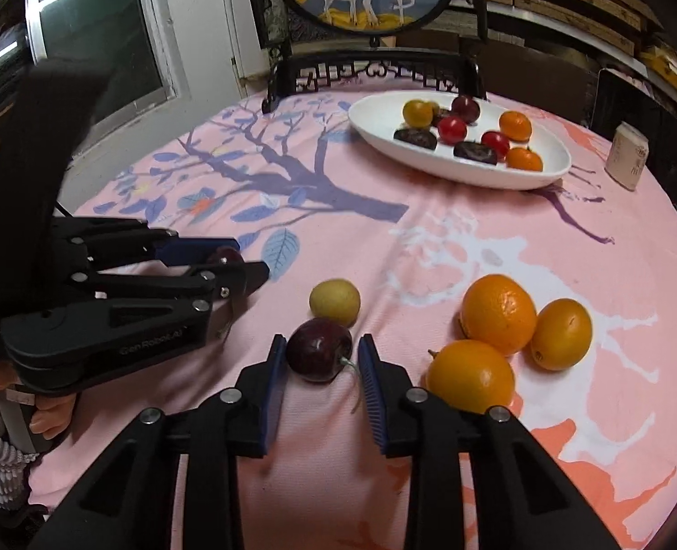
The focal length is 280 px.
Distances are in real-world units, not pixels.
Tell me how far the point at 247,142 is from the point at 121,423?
344 millimetres

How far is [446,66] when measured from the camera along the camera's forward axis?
0.367 meters

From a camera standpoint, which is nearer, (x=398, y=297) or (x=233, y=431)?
(x=233, y=431)

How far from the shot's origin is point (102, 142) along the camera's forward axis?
74.5 centimetres

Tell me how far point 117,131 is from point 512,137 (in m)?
1.330

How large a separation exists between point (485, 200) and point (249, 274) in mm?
190

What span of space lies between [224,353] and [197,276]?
0.048 metres

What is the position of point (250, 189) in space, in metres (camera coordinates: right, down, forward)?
(-0.080, -0.078, 0.239)

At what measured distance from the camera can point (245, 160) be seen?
0.286 meters

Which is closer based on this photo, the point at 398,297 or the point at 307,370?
the point at 307,370

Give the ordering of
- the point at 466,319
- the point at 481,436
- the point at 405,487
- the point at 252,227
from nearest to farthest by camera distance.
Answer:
the point at 481,436
the point at 405,487
the point at 466,319
the point at 252,227

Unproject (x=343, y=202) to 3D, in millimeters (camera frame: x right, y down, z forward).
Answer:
(4, -56, 214)

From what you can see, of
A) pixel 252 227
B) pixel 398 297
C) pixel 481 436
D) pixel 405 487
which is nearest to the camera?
pixel 481 436

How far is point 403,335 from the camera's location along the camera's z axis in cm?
13.9

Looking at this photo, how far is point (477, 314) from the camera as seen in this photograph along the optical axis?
0.113m

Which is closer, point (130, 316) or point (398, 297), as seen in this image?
point (130, 316)

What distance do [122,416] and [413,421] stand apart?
0.156 metres

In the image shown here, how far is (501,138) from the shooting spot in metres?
0.221

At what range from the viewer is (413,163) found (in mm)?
209

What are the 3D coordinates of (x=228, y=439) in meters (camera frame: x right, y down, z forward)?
(-0.029, 0.045, 0.062)

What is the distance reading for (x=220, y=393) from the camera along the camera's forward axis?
78mm

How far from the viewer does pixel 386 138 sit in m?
0.205

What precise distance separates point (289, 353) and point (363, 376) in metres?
0.033
